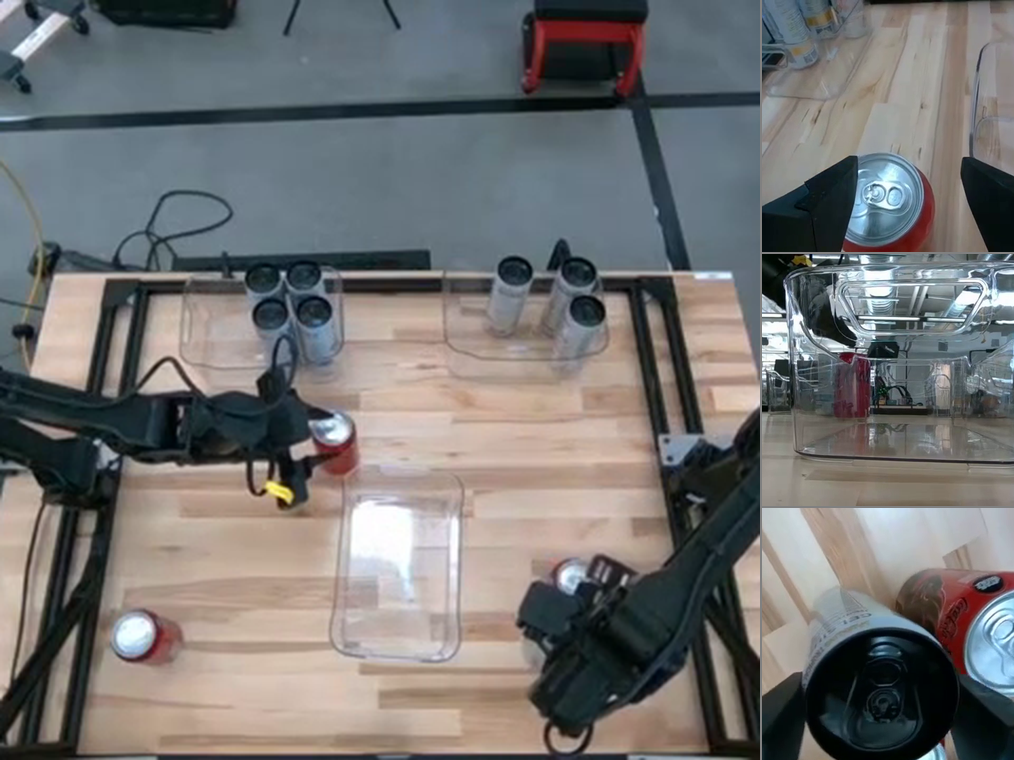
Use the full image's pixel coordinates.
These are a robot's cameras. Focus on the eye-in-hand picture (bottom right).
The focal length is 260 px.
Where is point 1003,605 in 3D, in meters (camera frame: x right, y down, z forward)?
(0.051, -0.013, 0.129)

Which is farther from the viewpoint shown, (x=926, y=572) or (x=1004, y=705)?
(x=926, y=572)

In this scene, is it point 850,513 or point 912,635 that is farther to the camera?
point 850,513

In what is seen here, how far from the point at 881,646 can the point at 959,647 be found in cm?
6.0

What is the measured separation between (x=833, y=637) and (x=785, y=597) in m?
0.157

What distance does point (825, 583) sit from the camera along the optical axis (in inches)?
8.94

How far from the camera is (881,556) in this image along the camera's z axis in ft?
0.758

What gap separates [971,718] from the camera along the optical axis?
81mm

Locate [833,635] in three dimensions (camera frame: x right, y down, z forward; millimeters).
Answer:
(-19, 0, 90)

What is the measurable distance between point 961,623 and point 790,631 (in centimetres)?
15.9

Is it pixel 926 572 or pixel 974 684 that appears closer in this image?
pixel 974 684

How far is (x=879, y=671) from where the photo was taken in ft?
0.289

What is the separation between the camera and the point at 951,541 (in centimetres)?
24.0

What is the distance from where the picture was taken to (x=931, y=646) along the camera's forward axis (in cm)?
8.8

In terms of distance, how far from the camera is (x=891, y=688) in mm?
90

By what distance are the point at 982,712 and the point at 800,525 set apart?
199mm

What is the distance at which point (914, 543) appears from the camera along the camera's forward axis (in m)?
0.234
